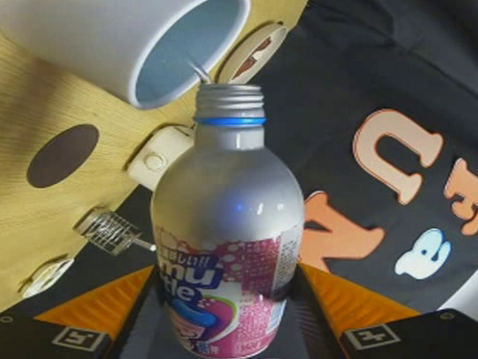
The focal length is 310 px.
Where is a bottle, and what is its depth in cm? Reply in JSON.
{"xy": [228, 202], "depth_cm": 10.6}
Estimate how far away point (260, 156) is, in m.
0.12
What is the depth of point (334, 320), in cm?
8.5
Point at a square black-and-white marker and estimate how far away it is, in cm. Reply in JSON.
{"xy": [79, 337], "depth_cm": 6.8}
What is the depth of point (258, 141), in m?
0.12
